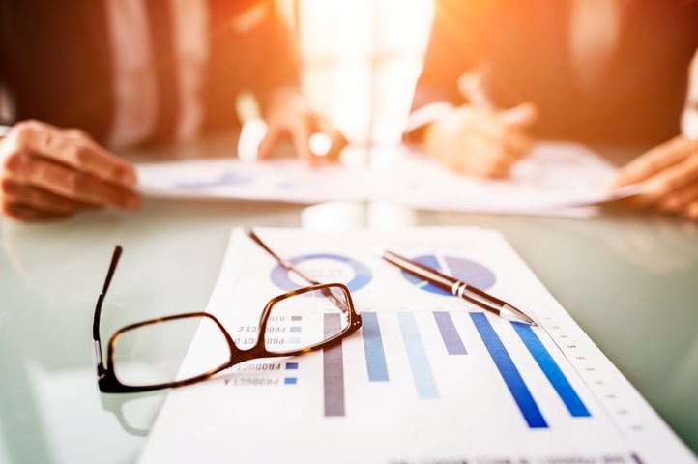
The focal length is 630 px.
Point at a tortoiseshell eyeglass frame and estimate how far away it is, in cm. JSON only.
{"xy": [235, 353], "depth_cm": 30.7}
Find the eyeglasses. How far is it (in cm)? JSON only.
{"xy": [274, 334], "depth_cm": 33.1}
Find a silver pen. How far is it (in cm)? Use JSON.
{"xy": [456, 287], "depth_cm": 37.2}
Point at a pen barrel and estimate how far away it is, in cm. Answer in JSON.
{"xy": [421, 272], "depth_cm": 39.5}
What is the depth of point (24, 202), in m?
0.488
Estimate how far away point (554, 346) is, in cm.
32.8
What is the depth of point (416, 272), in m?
0.395
